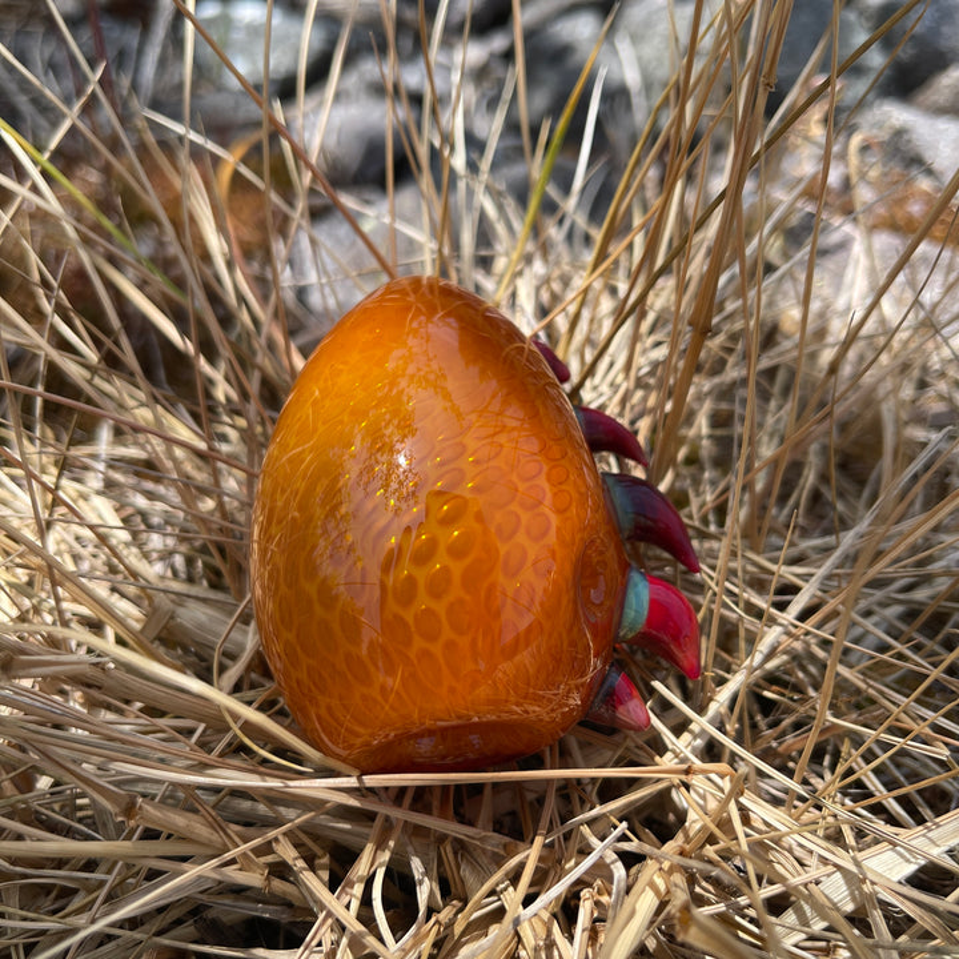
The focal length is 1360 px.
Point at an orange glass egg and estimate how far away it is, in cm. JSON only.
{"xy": [434, 541], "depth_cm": 27.2}
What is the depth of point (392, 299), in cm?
30.0
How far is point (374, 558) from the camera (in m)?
0.273
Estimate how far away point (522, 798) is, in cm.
31.9
